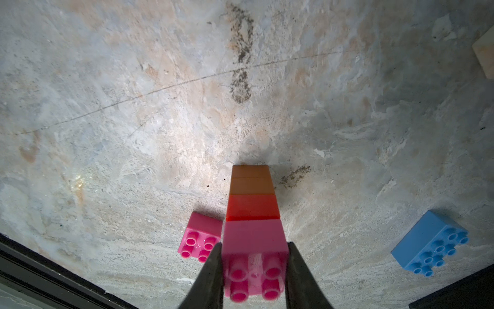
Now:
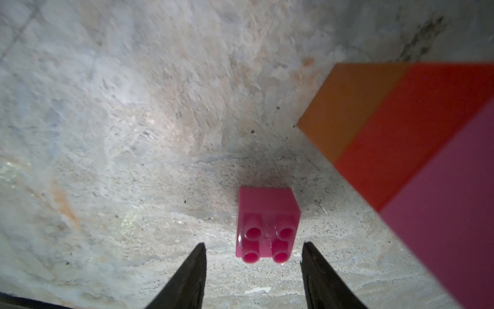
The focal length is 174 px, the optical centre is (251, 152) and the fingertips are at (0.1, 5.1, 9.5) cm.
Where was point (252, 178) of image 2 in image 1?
[201, 209]
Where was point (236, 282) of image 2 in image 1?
[173, 270]
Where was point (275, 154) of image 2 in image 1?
[217, 201]
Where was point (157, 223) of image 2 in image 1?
[134, 217]
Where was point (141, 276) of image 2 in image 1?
[108, 248]
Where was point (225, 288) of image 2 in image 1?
[164, 272]
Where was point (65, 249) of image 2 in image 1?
[64, 216]
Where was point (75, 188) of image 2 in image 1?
[92, 183]
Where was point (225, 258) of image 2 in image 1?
[170, 251]
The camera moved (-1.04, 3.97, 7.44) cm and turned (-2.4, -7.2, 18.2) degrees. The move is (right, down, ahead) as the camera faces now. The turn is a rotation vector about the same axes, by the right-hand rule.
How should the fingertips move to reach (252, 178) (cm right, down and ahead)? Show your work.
In image 1: (201, 209)
Lens distortion: small, but non-square pixels can throw off triangulation
Depth ≈ 9.9 cm
Right of the camera = (x − centre x) × depth / focal length = (252 − 251) × 9.9 / 174 = 0.1 cm
Down from the camera = (y − centre y) × depth / focal length = (178 − 152) × 9.9 / 174 = 1.5 cm
Offset = (right, down, depth) − fingertips = (0.1, 1.5, 9.9) − (0.1, 5.1, 9.5) = (0.0, -3.6, 0.4) cm
Would the fingertips close on that exact spot? no
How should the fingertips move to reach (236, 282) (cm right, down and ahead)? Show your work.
In image 1: (173, 270)
Lens distortion: small, but non-square pixels can throw off triangulation
Depth ≈ 13.7 cm
Right of the camera ≈ -1.2 cm
Down from the camera ≈ 9.6 cm
Offset = (right, down, depth) − fingertips = (-1.2, 9.6, 13.7) − (0.1, 5.1, 9.5) = (-1.3, 4.5, 4.2) cm
Would the fingertips close on that exact spot? no
